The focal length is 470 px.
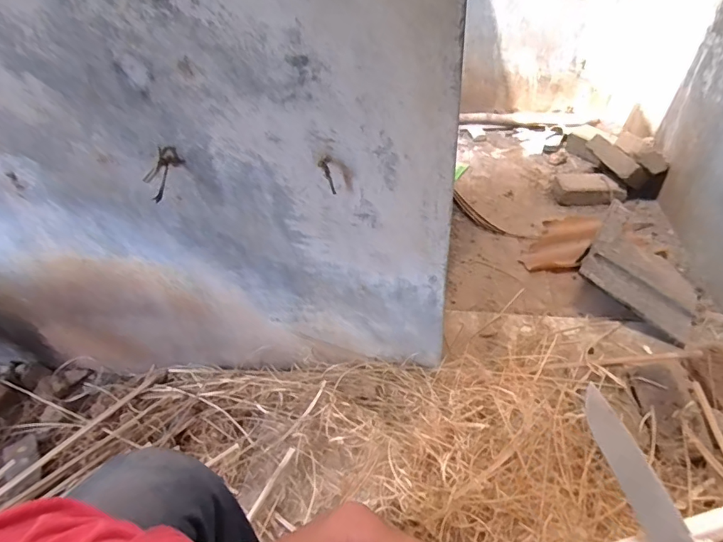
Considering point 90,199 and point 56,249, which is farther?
point 56,249

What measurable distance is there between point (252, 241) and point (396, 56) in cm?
40.0

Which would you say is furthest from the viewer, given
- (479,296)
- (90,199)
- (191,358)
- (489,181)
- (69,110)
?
(489,181)

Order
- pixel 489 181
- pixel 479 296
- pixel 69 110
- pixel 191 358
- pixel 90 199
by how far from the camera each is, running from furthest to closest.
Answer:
pixel 489 181, pixel 479 296, pixel 191 358, pixel 90 199, pixel 69 110

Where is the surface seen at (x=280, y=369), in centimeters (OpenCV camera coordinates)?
(-17.7, 21.8, 104.9)

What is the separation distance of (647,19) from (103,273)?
6.399 ft

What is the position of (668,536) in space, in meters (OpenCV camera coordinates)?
(0.127, 0.110, 0.189)

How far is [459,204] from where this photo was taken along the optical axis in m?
1.54

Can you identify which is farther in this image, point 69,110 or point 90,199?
point 90,199

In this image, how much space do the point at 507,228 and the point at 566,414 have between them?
0.69 meters

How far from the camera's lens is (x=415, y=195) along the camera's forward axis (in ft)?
2.35

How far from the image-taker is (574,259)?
1283 mm

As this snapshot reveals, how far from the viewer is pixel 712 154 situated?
1.20m

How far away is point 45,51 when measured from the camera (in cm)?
65.4

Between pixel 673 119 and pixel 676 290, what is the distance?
1.969 feet

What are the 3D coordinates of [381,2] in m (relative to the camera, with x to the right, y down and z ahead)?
(0.024, -0.313, 0.548)

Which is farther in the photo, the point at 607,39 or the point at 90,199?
the point at 607,39

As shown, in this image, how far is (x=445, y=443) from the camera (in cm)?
87.3

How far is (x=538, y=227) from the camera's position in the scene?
1400 mm

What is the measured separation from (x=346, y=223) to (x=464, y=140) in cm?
122.5

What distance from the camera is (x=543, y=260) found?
4.256 ft

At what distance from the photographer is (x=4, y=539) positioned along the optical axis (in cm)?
28.4

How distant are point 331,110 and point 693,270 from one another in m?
1.14
